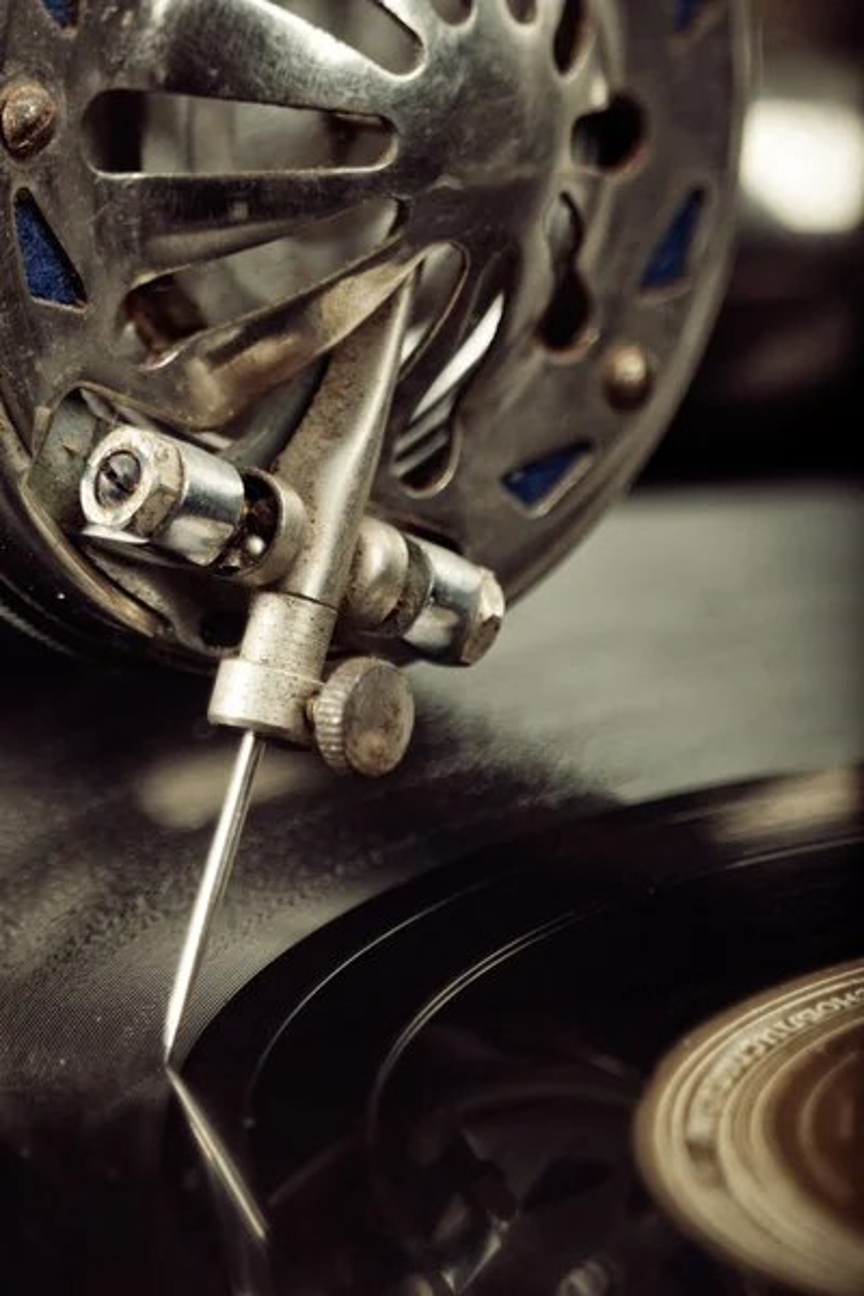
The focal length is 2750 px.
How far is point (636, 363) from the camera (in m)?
0.156
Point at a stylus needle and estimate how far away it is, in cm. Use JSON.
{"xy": [212, 882], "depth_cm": 12.0}
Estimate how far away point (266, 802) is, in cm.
14.1
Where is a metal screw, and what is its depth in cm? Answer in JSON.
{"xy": [363, 718], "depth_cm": 11.9}
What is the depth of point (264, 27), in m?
0.125
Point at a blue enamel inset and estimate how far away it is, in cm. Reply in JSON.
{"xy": [44, 258], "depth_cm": 12.4}
